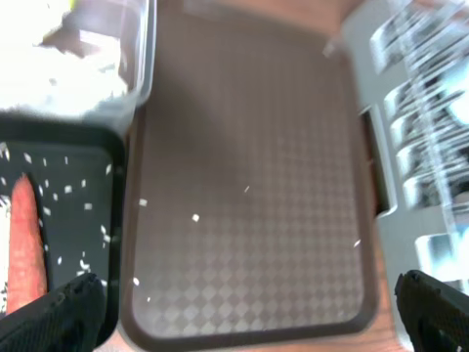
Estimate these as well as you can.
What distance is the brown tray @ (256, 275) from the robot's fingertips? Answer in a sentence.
The gap is 25.9 centimetres.
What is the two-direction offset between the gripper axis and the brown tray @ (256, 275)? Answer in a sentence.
It's 0.9 centimetres to the right and 17.5 centimetres down.
